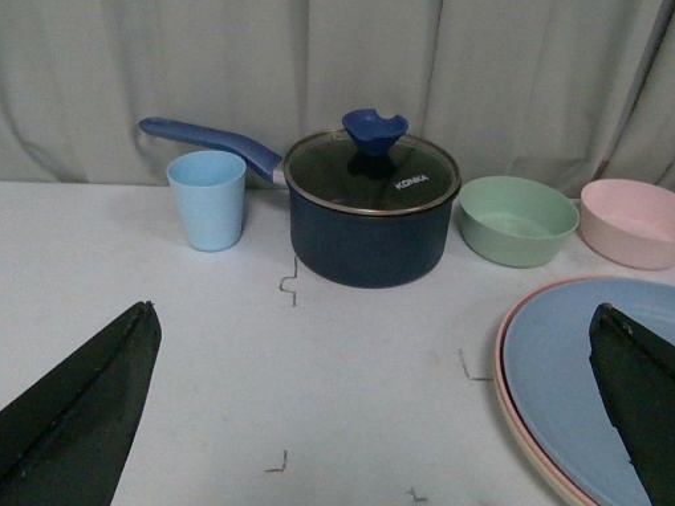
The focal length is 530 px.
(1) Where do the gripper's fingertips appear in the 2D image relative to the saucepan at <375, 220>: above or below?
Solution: In the 2D image, the gripper's fingertips are below the saucepan at <375, 220>.
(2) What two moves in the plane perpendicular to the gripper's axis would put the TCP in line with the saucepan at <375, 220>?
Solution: Move the gripper 1.7 inches to the right and 6.9 inches down.
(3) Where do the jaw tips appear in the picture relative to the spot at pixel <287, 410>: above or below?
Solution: The jaw tips appear above the spot at pixel <287, 410> in the picture.
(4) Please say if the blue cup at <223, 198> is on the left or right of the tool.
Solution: That's left.
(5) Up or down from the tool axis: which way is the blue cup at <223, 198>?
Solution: It's down.
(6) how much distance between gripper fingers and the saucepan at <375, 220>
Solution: Looks like 13.8 inches.
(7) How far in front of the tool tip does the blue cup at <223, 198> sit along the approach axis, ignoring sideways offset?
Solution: Close to 14.4 inches.
